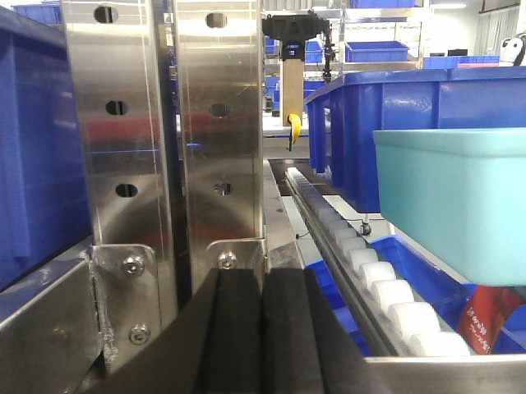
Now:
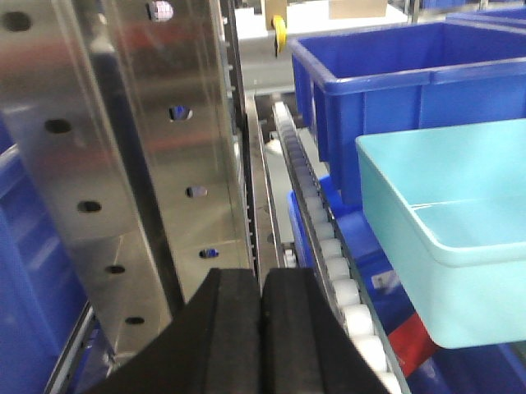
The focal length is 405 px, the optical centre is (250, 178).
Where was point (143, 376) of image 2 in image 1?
on the gripper
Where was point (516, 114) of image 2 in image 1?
out of view
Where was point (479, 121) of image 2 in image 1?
[499, 126]
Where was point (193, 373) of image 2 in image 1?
on the gripper
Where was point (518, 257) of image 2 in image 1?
out of view
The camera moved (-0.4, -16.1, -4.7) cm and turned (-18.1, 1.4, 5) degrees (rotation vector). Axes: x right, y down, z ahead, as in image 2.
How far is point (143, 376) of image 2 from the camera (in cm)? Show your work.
In image 1: it moves with the camera, so can't triangulate
Estimated depth ≈ 7.1 cm
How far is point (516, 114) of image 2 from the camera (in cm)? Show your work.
In image 1: out of view, so can't triangulate
Estimated depth ≈ 48.1 cm
